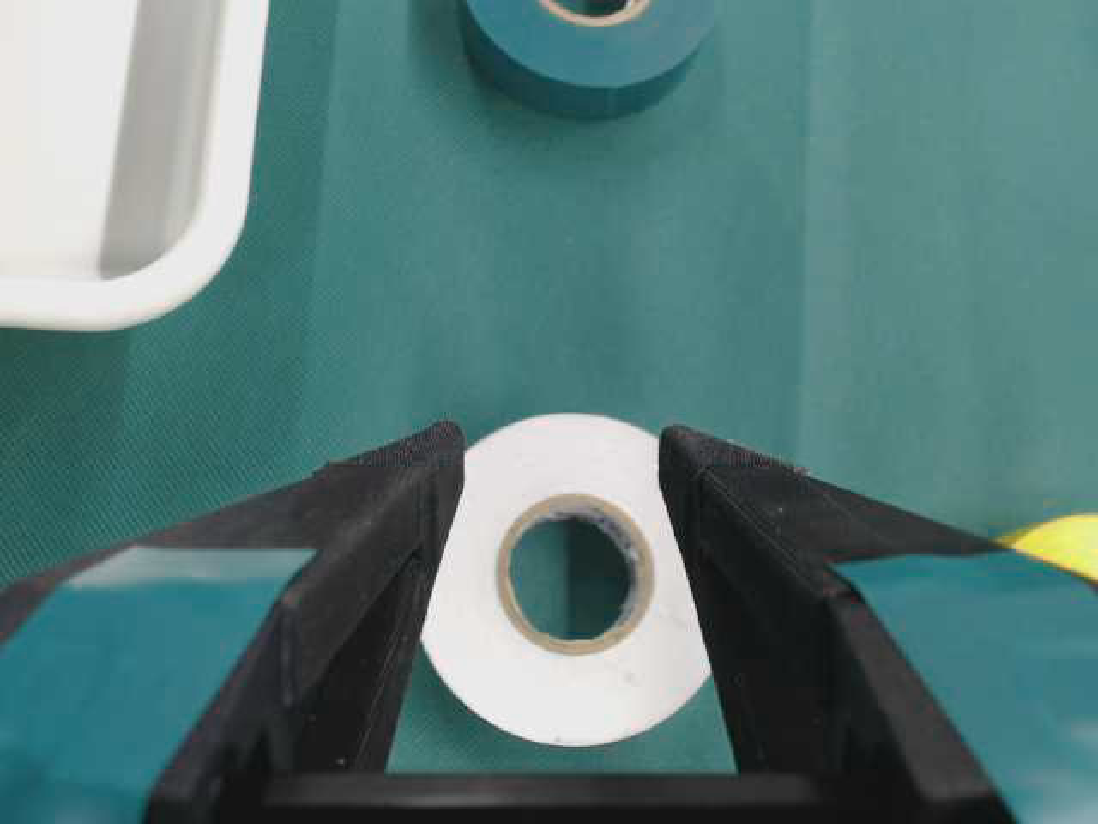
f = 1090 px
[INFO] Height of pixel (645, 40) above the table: 0.7 inches
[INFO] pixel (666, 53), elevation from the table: 0.7 inches
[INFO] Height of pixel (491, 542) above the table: 0.7 inches
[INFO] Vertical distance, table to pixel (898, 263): 0.0 inches
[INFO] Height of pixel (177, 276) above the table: 1.6 inches
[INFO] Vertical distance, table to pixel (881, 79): 0.0 inches
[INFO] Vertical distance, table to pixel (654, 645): 0.7 inches
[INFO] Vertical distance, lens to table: 10.7 inches
